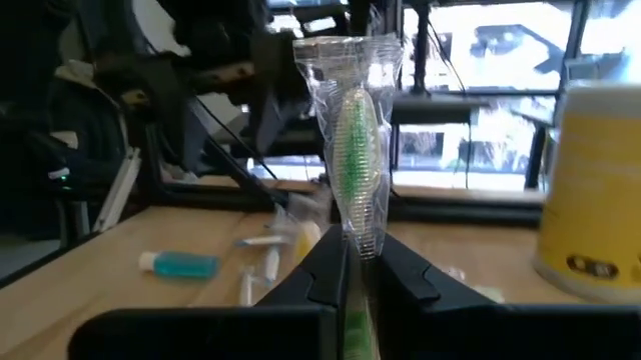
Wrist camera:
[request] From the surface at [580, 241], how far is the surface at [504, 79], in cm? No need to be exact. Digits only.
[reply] 327
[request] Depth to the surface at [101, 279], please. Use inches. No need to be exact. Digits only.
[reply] 15
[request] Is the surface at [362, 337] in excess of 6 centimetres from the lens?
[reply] yes
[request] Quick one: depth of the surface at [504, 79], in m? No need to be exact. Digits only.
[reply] 3.08
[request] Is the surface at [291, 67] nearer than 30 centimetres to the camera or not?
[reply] yes
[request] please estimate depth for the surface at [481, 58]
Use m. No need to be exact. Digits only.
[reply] 3.09
